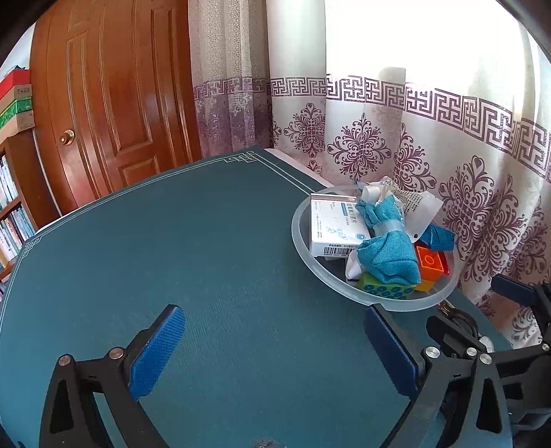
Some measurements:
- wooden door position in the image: (x=114, y=98)
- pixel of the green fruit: No green fruit visible.
